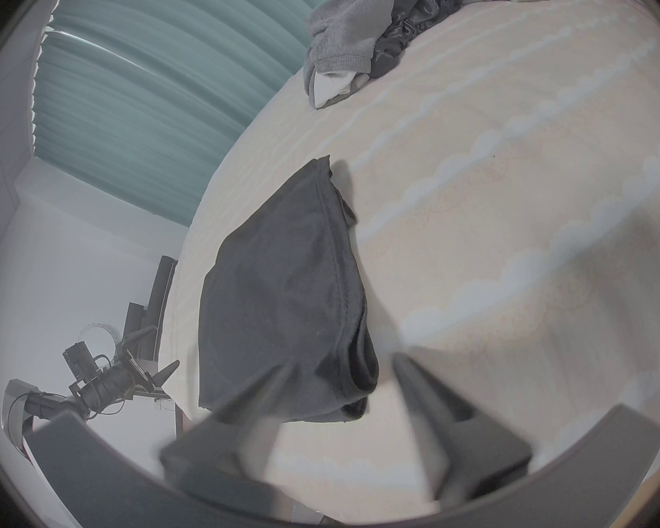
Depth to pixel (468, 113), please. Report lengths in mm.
103

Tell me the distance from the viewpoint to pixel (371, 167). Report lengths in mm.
155

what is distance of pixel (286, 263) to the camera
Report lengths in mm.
168

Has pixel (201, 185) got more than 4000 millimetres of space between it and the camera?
No

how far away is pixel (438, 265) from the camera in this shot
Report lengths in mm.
97

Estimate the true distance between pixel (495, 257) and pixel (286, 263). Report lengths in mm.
147

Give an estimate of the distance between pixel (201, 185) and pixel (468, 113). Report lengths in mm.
2310

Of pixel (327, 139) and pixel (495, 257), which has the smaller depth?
pixel (495, 257)

